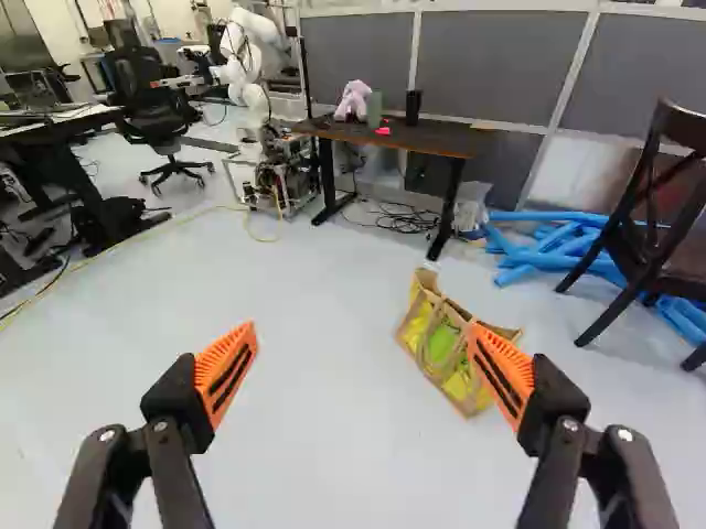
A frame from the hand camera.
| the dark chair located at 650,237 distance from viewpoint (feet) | 3 |
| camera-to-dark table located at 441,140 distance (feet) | 4 |
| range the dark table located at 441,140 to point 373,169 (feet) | 3 |
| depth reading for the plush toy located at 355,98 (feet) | 5 |
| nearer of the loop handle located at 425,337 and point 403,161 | loop handle located at 425,337 |
